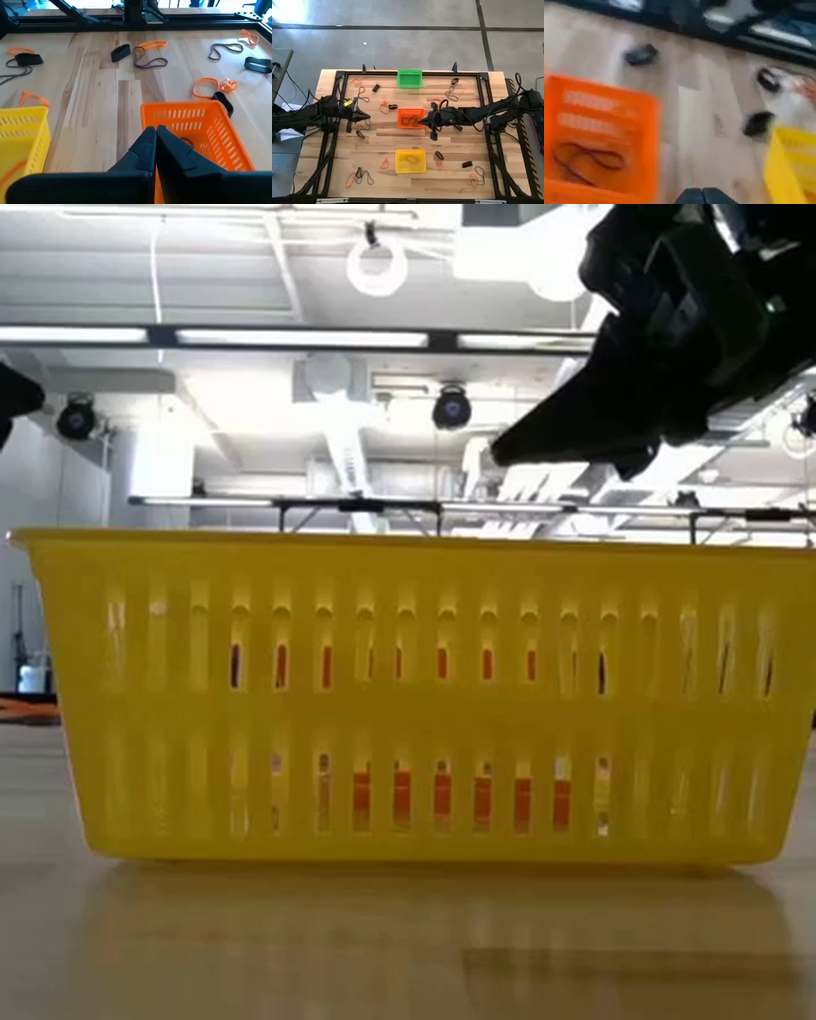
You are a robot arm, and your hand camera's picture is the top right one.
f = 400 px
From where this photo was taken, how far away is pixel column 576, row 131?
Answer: I'd say 40.2 cm.
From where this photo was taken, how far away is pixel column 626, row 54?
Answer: I'd say 58.5 cm.
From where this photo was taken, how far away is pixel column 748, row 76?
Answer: I'd say 66.2 cm.
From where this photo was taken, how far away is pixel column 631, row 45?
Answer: I'd say 63.8 cm.
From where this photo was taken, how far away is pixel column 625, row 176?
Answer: I'd say 37.1 cm.
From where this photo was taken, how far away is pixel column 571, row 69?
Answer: I'd say 52.4 cm.
